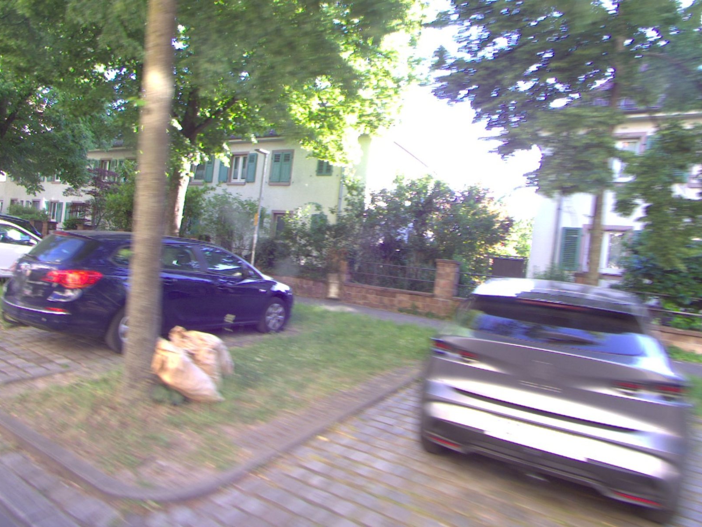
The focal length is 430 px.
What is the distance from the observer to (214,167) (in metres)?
22.3

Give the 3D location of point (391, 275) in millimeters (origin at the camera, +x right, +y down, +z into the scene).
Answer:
(1493, 417, 15993)

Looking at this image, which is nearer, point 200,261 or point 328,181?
point 200,261

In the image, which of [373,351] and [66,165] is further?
[66,165]

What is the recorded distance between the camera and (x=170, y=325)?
5789 millimetres

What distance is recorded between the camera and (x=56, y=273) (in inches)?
193

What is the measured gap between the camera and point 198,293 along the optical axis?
241 inches

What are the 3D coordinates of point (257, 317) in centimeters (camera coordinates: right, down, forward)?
(-159, 89, 727)

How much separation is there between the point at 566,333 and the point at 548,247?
12.7 m

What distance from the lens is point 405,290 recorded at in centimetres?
1513

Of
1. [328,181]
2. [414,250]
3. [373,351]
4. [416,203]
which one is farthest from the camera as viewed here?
[328,181]

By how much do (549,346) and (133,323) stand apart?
15.5ft

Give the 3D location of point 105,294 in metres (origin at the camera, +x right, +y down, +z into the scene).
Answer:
(-2.88, 0.35, 5.00)

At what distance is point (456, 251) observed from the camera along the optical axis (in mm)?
15828

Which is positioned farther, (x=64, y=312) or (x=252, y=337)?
(x=252, y=337)

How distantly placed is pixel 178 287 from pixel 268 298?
1.84m

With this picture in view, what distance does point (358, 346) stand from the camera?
6.99 m

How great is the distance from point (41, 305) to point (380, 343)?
466 cm

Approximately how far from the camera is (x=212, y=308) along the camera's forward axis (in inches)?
250

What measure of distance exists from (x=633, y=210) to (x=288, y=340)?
685 centimetres

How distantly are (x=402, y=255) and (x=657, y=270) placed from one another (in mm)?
8289

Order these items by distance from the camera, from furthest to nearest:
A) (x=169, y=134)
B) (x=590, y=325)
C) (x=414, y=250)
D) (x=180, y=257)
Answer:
1. (x=414, y=250)
2. (x=180, y=257)
3. (x=169, y=134)
4. (x=590, y=325)

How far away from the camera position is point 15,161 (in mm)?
19534
